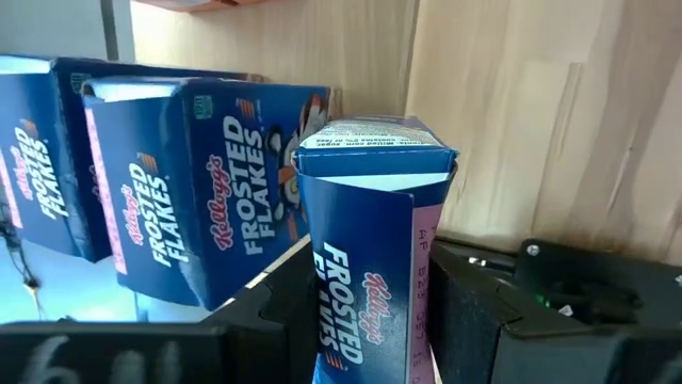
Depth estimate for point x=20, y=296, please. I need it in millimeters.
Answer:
~2417 millimeters
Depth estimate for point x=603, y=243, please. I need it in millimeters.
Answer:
~303 millimeters
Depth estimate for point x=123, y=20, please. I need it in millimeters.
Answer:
~1503 millimeters
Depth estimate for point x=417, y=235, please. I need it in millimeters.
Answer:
~75 millimeters
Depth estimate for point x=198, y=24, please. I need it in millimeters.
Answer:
~218 millimeters
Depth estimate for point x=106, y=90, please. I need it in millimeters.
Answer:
~105 millimeters
